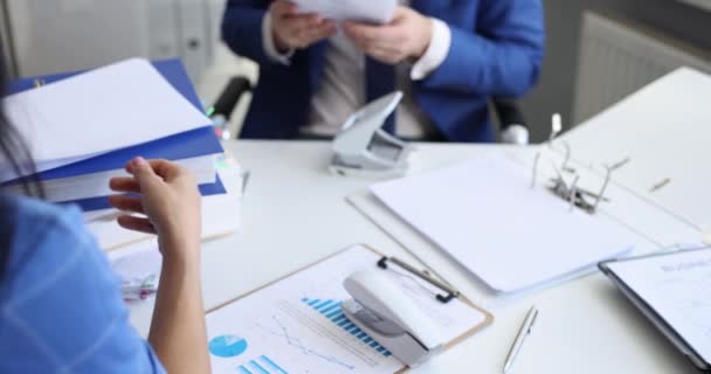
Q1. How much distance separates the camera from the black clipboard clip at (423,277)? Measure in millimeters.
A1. 1298 mm or so.

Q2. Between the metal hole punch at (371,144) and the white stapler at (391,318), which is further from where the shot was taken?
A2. The metal hole punch is further.

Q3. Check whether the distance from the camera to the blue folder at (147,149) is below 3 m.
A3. Yes.

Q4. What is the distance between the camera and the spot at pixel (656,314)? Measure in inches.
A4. Roughly 47.8 in from the viewpoint.

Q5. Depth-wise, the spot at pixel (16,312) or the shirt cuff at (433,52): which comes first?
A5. Going with the spot at pixel (16,312).

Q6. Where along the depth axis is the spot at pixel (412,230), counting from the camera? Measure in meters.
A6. 1.405 m.

